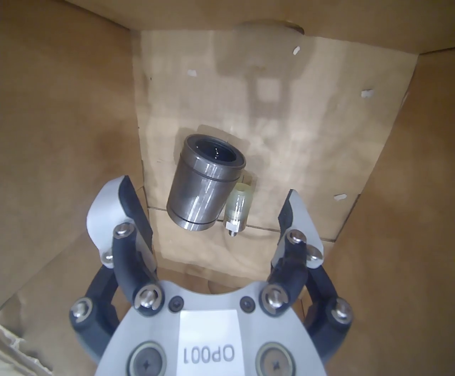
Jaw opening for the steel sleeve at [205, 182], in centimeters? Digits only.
4.6

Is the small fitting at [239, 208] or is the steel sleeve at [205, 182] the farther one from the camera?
small fitting

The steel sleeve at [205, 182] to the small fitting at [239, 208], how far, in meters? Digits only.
0.060

